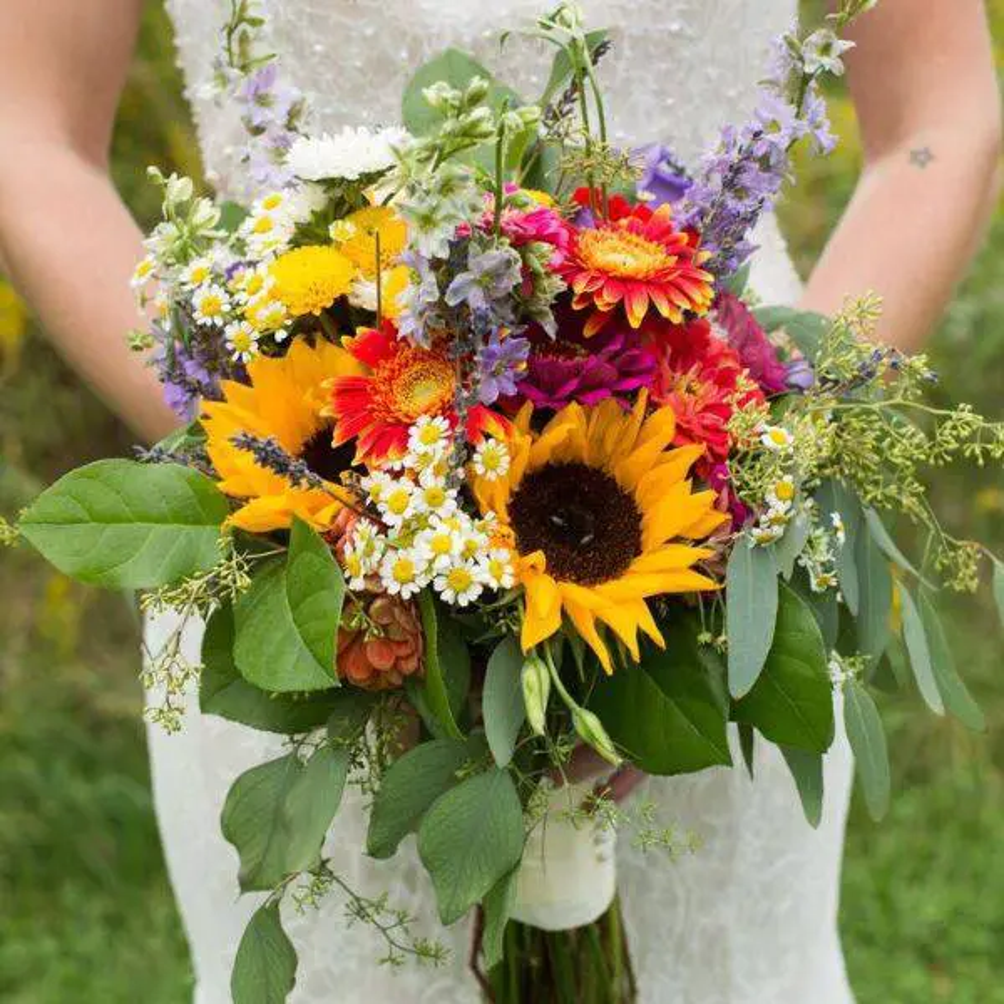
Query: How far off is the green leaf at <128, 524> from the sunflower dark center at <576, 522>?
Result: 217 mm
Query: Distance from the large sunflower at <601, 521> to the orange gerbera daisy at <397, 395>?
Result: 120 mm
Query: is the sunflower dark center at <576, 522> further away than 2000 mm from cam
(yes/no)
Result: no
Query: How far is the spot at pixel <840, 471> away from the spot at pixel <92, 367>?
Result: 501 mm
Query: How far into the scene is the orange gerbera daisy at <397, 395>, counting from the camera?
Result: 1124 mm
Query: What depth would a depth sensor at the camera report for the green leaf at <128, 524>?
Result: 1147 mm
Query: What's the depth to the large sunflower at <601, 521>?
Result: 1158 mm
